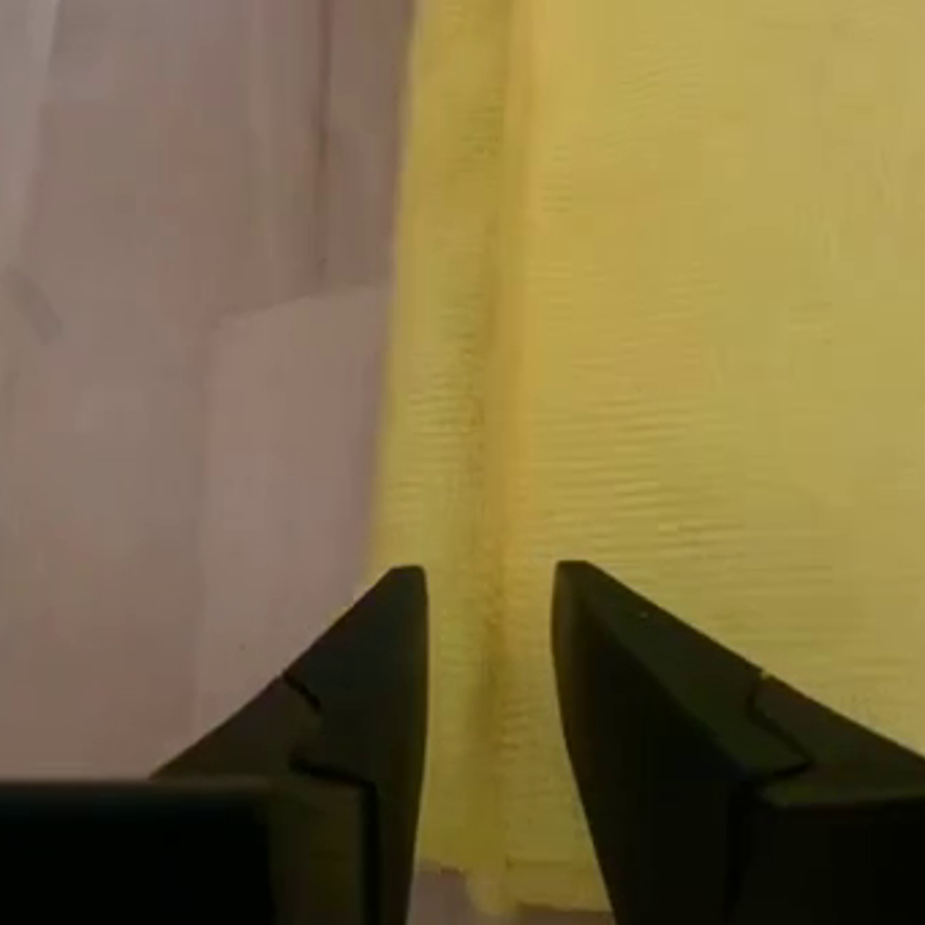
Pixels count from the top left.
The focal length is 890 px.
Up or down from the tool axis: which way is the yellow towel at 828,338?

up

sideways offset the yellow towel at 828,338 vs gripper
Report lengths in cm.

right 4.8 centimeters

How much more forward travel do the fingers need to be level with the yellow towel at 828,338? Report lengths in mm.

approximately 22 millimeters

